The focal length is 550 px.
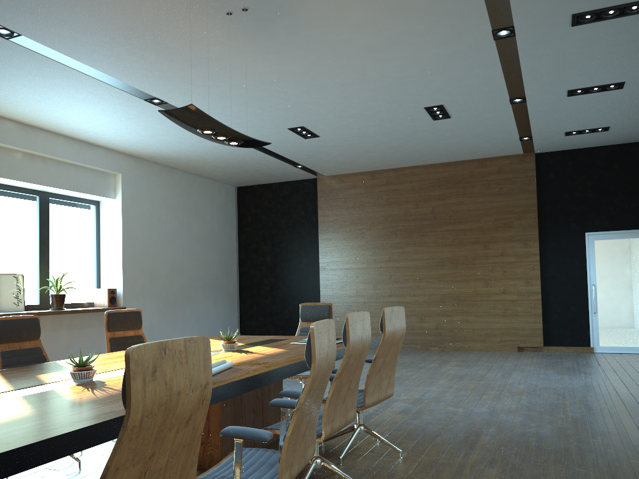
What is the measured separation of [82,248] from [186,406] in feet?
27.4

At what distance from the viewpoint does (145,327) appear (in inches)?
391

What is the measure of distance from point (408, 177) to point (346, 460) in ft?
26.3

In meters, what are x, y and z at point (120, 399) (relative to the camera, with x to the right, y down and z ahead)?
(-0.90, 0.61, 2.50)

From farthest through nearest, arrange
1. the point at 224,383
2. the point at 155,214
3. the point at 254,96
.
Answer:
the point at 155,214 → the point at 254,96 → the point at 224,383

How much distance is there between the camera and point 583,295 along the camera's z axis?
10.00 m

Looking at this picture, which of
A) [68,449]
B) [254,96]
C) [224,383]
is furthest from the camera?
[254,96]

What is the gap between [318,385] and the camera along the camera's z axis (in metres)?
2.60

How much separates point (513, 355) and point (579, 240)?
2.42m

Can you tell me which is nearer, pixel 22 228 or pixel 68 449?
pixel 68 449

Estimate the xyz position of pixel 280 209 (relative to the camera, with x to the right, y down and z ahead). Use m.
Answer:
(-0.88, -1.25, 12.49)

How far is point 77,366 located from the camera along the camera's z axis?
310 cm

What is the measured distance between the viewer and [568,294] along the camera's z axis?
33.1 feet

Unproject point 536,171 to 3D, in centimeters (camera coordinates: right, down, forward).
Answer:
(408, -175, 1037)

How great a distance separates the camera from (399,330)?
4.23 meters

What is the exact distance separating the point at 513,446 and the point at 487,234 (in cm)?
681

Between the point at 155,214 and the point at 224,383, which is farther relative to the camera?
the point at 155,214

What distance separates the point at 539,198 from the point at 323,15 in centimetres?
683

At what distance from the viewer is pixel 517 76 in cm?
653

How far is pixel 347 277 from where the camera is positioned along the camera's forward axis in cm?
1169

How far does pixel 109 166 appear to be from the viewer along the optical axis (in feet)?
30.5

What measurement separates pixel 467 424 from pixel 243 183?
8725 millimetres

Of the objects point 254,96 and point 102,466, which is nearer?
point 102,466
